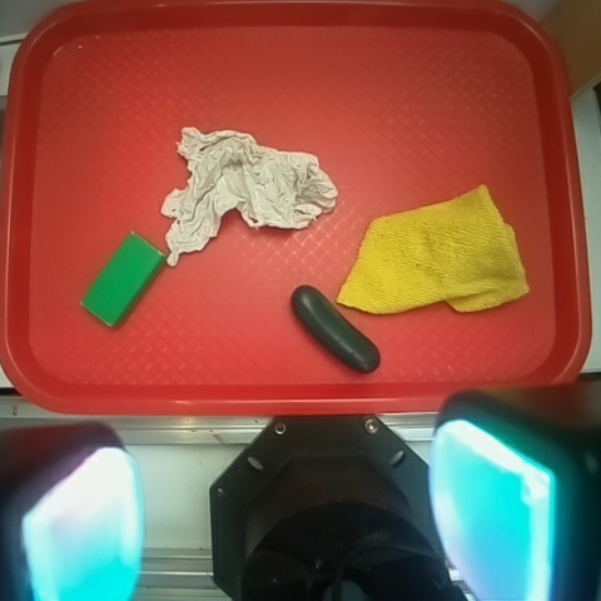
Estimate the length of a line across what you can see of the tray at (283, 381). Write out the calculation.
Physical span ≈ 40.2 cm
Opposite edges: (0, 207), (581, 207)
Span in pixels = 581 - 0 = 581 px
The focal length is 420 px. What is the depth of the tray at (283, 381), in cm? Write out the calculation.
Distance from the camera = focal length × physical span / span in pixels = 420 × 40.2 / 581 = 29.1 cm
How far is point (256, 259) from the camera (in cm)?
27.9
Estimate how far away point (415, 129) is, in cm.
29.3
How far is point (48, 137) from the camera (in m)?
0.284
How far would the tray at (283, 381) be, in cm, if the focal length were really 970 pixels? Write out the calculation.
Distance from the camera = focal length × physical span / span in pixels = 970 × 40.2 / 581 = 67.1 cm
